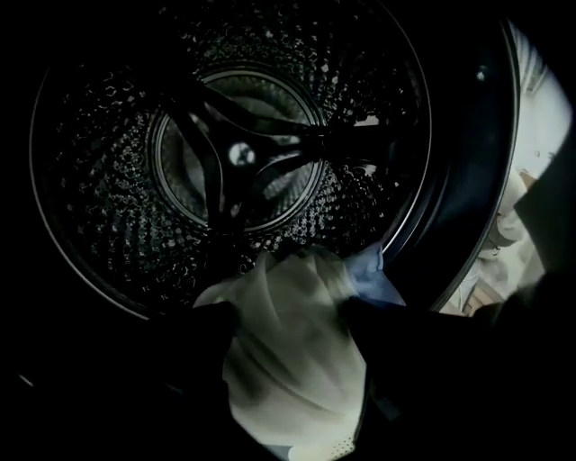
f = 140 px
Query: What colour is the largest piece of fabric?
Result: It is a greyish white.
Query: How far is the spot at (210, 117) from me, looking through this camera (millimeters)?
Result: 240
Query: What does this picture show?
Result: A dark view into the open metal drum of what looks like a washing machine, with pale and blue fabric held at its opening.
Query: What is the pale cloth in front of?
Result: The open metal drum
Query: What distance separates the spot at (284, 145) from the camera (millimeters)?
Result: 346
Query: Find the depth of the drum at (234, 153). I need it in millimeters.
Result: 316
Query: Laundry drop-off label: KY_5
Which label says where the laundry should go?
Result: KY_5
